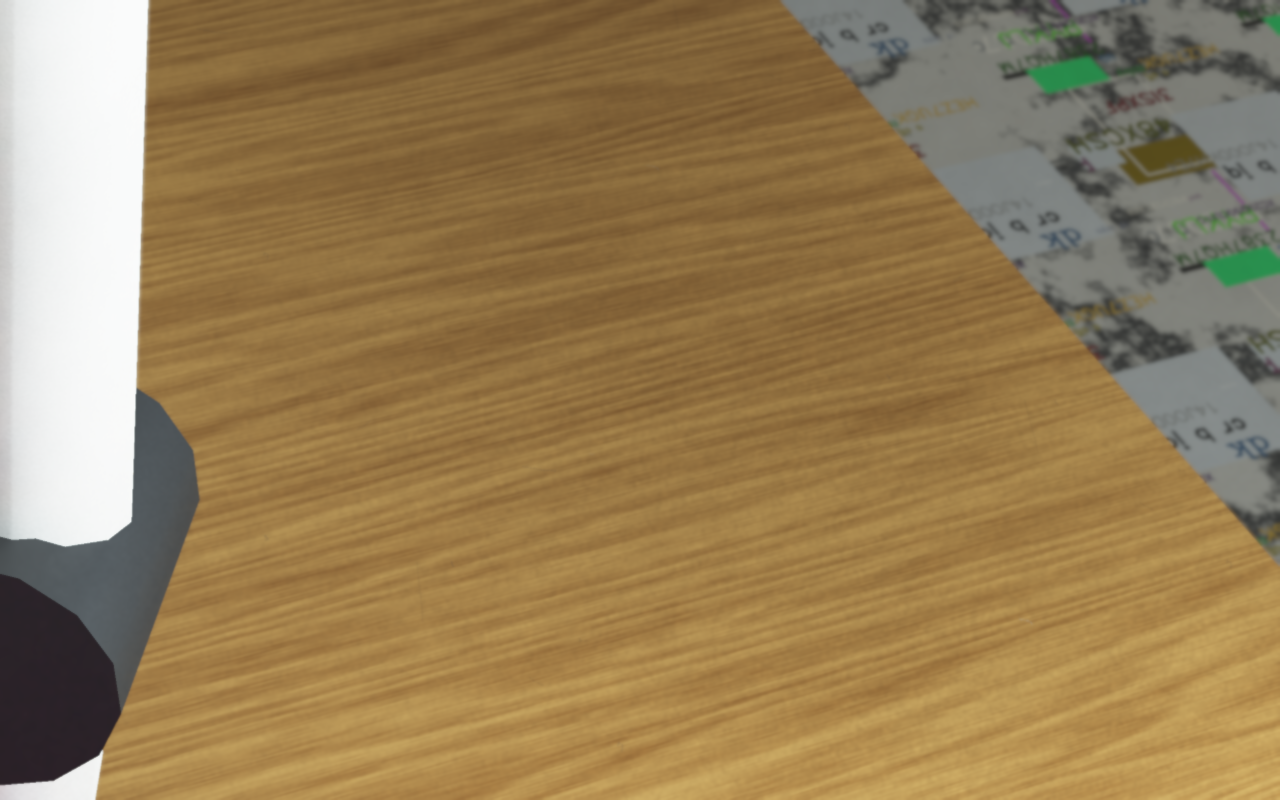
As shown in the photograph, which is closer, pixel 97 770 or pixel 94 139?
pixel 94 139

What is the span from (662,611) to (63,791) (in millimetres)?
323

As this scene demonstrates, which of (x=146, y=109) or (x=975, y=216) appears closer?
(x=146, y=109)

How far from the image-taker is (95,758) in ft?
3.128

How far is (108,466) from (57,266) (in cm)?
6.0

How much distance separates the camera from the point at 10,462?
0.872 metres

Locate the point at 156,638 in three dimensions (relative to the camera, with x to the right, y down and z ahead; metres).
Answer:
(-0.135, 0.067, 1.191)

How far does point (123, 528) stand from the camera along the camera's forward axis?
907 millimetres

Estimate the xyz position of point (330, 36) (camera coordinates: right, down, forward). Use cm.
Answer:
(-10.2, -12.0, 141.2)

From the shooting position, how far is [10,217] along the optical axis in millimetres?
831

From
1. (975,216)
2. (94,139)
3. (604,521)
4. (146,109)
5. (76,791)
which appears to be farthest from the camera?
(975,216)

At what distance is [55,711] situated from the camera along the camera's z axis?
0.901 metres

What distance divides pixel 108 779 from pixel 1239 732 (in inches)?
13.15

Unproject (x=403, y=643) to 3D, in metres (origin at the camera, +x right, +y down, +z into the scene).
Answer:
(-0.067, 0.069, 1.209)

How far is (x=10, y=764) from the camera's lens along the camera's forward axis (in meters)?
0.913

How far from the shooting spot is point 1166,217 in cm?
270.2

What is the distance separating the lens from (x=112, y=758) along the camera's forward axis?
1.154 meters

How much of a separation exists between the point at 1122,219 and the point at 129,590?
6.045 feet

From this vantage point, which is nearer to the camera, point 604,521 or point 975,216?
point 604,521

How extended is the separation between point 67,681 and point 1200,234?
187.0 cm

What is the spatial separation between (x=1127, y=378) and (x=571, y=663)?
139.7 centimetres

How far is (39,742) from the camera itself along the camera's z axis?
0.908 m

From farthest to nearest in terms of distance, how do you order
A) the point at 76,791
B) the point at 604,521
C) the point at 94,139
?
1. the point at 604,521
2. the point at 76,791
3. the point at 94,139
